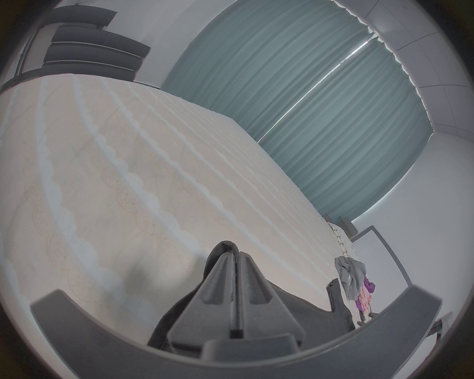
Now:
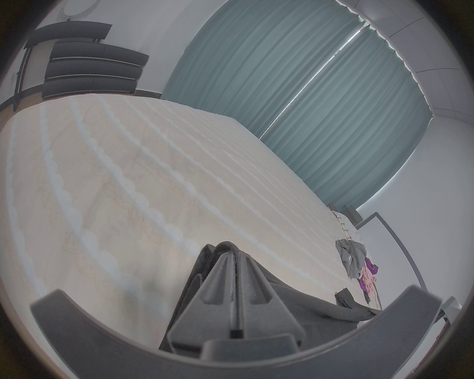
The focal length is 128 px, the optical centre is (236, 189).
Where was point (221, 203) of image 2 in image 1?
[202, 226]
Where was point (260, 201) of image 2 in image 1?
[257, 219]
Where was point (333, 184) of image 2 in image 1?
[329, 195]
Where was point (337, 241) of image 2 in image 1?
[336, 259]
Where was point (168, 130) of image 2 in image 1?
[145, 117]
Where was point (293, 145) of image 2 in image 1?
[292, 152]
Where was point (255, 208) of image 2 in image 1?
[251, 230]
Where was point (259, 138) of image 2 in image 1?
[257, 141]
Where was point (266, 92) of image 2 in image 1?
[268, 94]
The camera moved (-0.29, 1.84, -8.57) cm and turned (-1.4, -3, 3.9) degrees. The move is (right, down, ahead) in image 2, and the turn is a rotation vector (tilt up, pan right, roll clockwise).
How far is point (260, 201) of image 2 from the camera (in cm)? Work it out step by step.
In image 1: (257, 219)
Lens distortion: small
With the camera's turn undone = (257, 219) rotated by (1.4, 3, -3.9) degrees = (266, 214)
Shift in y = 214 − 201 = 13 px
Pixels from centre = 214 − 189 = 25 px
Depth = (focal length × move down − pixels from centre × move ahead) / shift = (128 × 1.84 − 25 × (-8.57)) / 13 = (235.52 − (-214.25)) / 13 = 449.77 / 13 = 34.6 cm
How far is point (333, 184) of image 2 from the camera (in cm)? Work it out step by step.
In image 1: (329, 195)
Lens distortion: too large to triangulate
Estimated depth ≈ 144.7 cm
